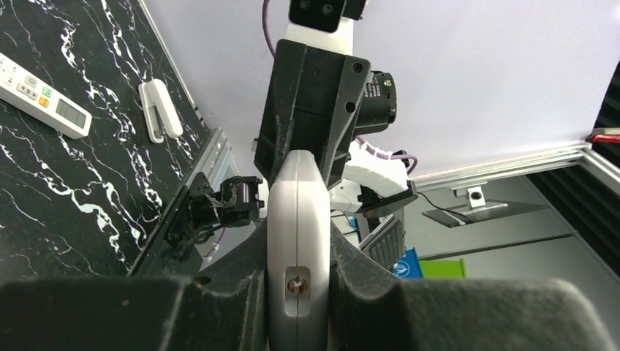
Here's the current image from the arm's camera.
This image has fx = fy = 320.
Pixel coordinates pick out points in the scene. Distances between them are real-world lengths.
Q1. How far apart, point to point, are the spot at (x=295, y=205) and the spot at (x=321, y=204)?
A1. The spot at (x=295, y=205) and the spot at (x=321, y=204) are 0.7 cm apart.

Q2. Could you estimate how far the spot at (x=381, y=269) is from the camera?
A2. Seen from the camera, the spot at (x=381, y=269) lies at a depth of 7.8 cm.

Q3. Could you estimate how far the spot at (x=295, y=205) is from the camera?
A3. Looking through the camera, the spot at (x=295, y=205) is about 8.0 cm away.

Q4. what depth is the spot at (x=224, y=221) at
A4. The distance between the lens and the spot at (x=224, y=221) is 57.2 cm.

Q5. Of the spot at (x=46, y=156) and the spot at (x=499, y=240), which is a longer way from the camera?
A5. Between the spot at (x=46, y=156) and the spot at (x=499, y=240), the one lying at greater depth is the spot at (x=499, y=240).

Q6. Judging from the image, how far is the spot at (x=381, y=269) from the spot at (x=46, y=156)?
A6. The direct distance between the spot at (x=381, y=269) and the spot at (x=46, y=156) works out to 42.4 cm.

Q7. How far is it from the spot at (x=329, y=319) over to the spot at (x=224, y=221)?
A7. The spot at (x=329, y=319) and the spot at (x=224, y=221) are 52.1 cm apart.

